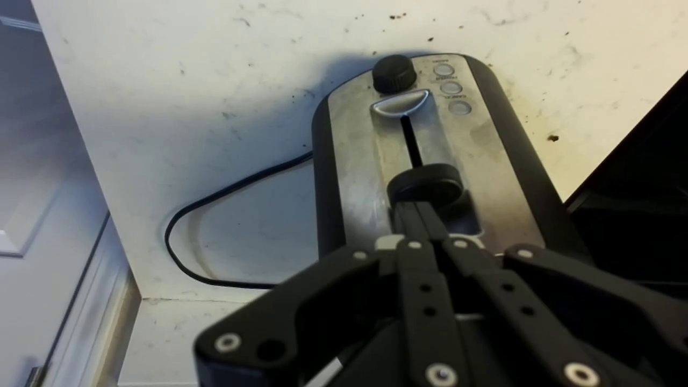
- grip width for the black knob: 0.03 m
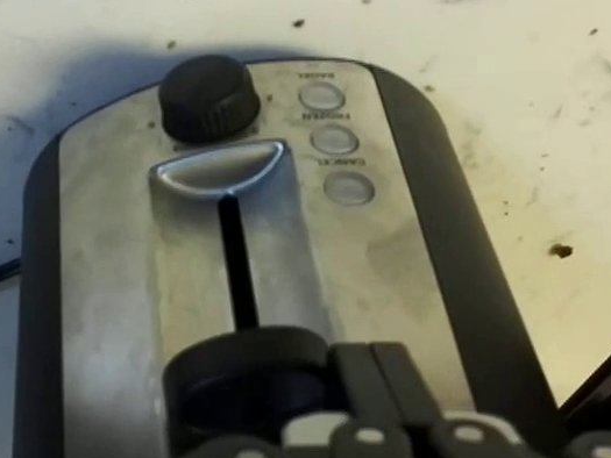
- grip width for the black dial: 0.03 m
